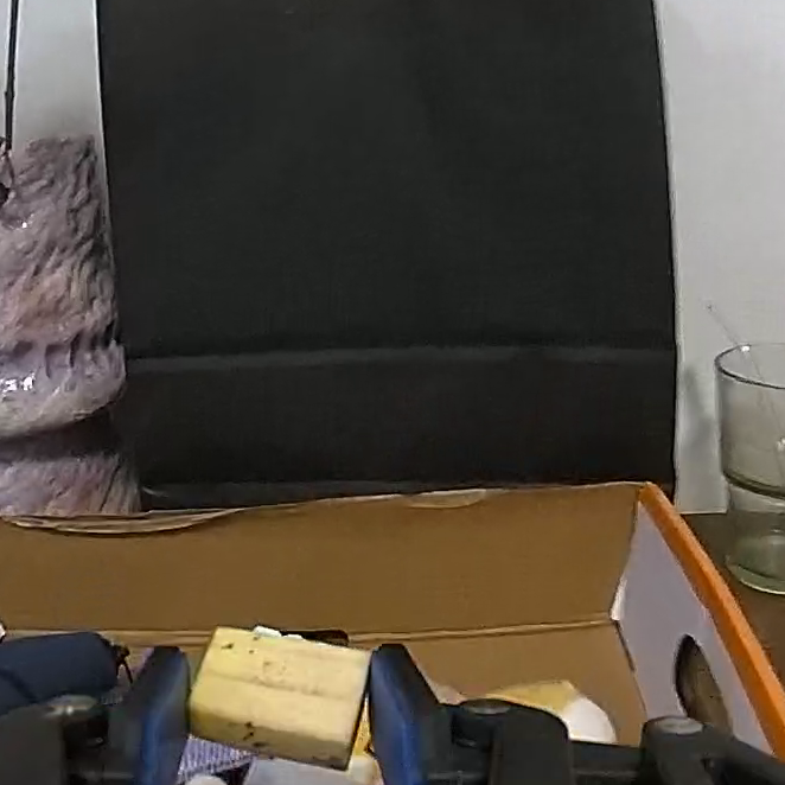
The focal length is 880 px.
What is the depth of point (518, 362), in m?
0.37
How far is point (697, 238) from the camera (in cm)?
43.6
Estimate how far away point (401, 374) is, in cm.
39.0
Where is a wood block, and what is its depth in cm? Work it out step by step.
Pixel: (280, 697)
Opposite edges: (266, 756), (287, 636)
Size in pixels = sqrt((287 - 266)^2 + (756 - 636)^2) = 122 px
Actual size ≈ 1.9 cm
Depth = focal length * actual size / size in pixels = 880 * 1.9 / 122 = 13.7 cm
